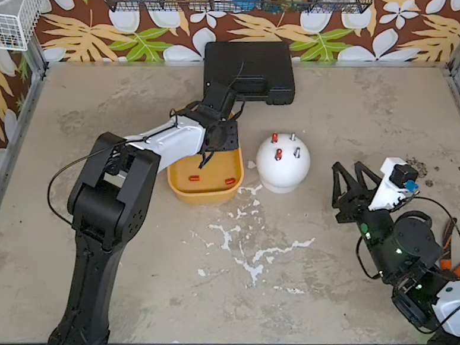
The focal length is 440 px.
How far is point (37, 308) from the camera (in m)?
0.828
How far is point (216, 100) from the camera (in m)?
0.844
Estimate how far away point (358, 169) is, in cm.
80.7
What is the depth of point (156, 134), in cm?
66.3
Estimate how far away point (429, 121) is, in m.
1.119
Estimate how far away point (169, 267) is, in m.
0.882
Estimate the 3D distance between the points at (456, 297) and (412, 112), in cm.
61.8
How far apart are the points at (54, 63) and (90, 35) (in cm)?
15.6
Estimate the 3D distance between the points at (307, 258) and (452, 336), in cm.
31.8
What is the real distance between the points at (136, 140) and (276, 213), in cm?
44.4
